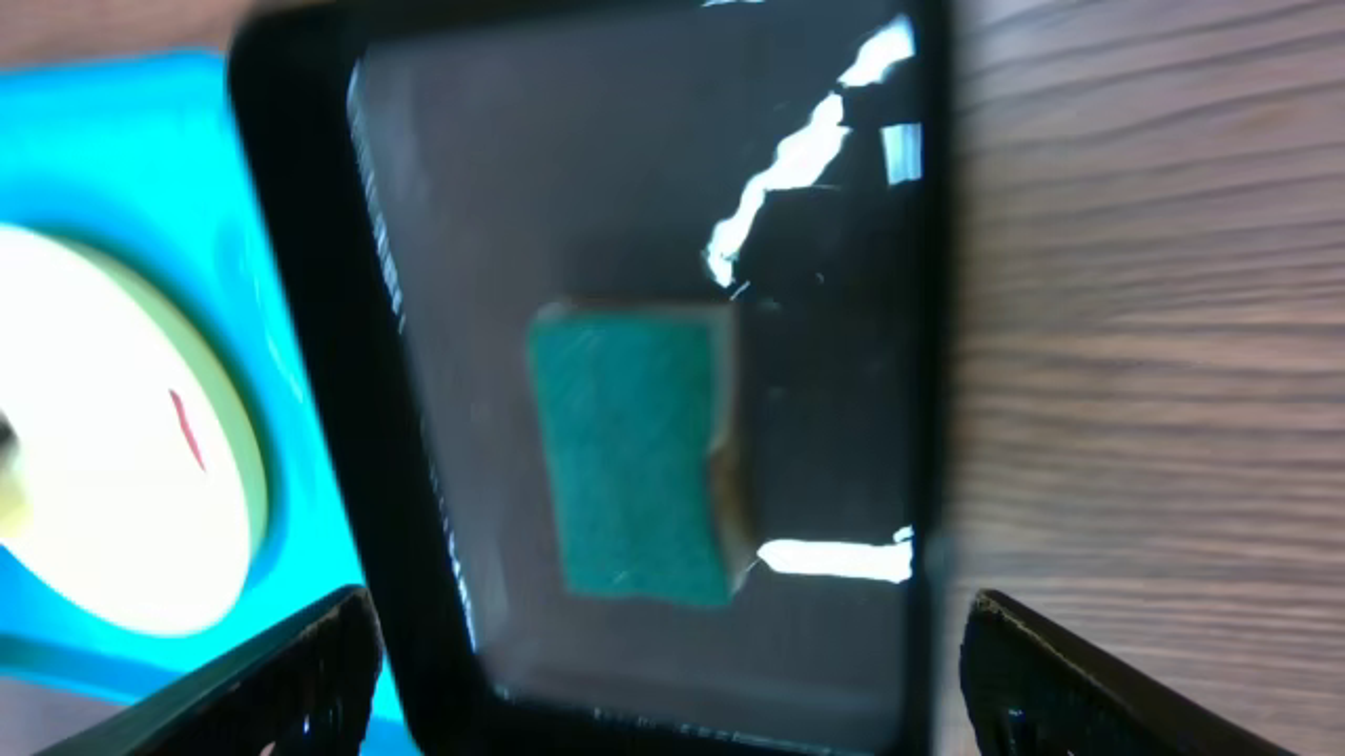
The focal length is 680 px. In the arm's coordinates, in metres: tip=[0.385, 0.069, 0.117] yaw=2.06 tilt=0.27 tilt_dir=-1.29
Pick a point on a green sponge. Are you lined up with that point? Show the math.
Green sponge: at (633, 364)
Spot straight below the gripper: (776, 349)
Gap right in the picture ~ -0.037 m
Gap up in the picture ~ 0.001 m
Picture right, in the arm's axes = (cos(yaw), sin(yaw)) = (cos(2.06), sin(2.06)) = (-0.470, 0.883)
Picture up, in the arm's axes = (-sin(yaw), cos(yaw)) = (-0.883, -0.470)
Move = gap right * picture right + gap up * picture up = -0.037 * (-0.470, 0.883) + 0.001 * (-0.883, -0.470) = (0.017, -0.033) m
Target = tip + move = (0.385, 0.069) + (0.017, -0.033) = (0.402, 0.036) m
Distance to move = sqrt(0.017**2 + (-0.033)**2) = 0.037 m
Lined up (within 0.02 m)? 0.037 >= 0.02, so no
